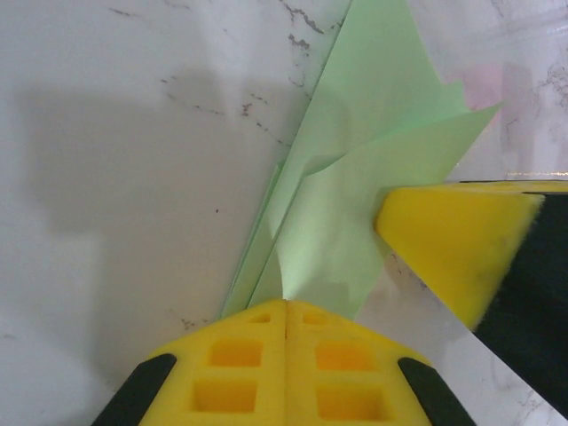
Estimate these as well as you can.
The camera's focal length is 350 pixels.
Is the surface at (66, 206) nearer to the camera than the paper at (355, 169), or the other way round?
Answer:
the surface at (66, 206)
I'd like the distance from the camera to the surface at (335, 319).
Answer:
7.9 centimeters
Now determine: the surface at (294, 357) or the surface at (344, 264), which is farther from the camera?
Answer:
the surface at (344, 264)
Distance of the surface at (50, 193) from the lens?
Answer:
6.0 centimeters
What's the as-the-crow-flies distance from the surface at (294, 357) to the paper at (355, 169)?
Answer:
6.1 centimeters
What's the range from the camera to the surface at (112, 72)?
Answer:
6.4 centimeters
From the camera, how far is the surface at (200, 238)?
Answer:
7.9 centimeters
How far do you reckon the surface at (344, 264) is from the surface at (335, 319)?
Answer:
3.1 centimeters
